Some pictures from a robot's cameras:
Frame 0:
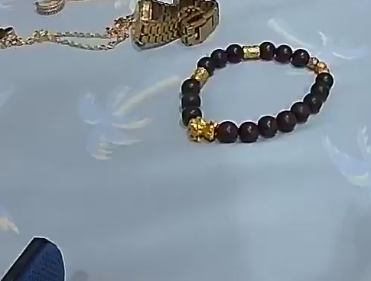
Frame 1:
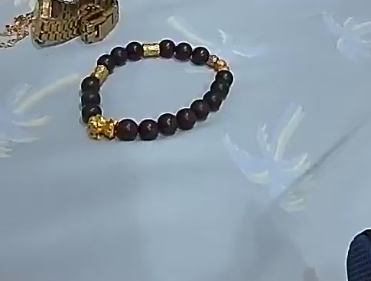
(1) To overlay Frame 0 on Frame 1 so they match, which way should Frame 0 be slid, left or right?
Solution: left
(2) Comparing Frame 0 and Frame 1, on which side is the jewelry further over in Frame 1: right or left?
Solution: left
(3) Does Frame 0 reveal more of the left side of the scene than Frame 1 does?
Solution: yes
